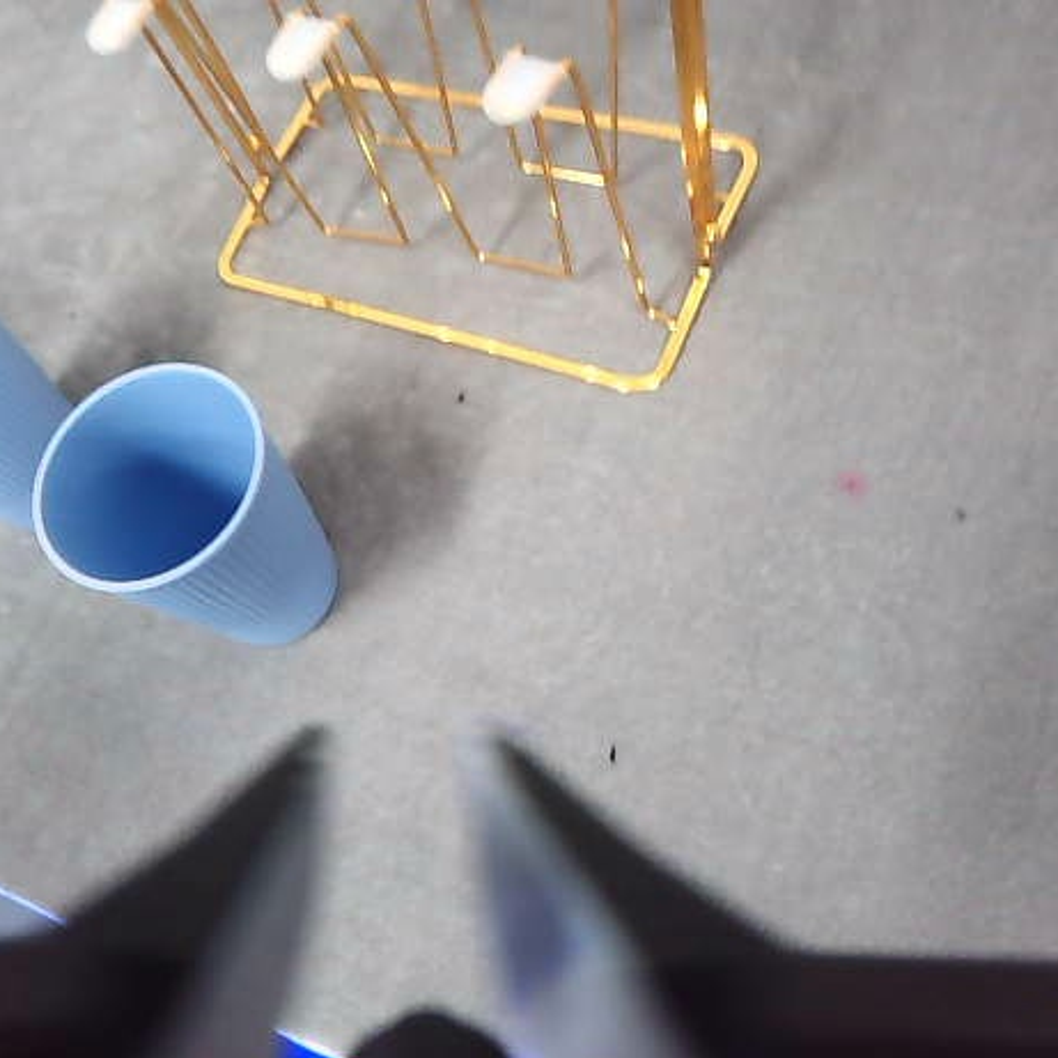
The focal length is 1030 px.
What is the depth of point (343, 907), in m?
0.376
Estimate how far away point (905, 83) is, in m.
0.440
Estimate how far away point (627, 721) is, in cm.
37.3
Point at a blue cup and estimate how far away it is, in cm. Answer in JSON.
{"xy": [170, 506], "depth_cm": 39.3}
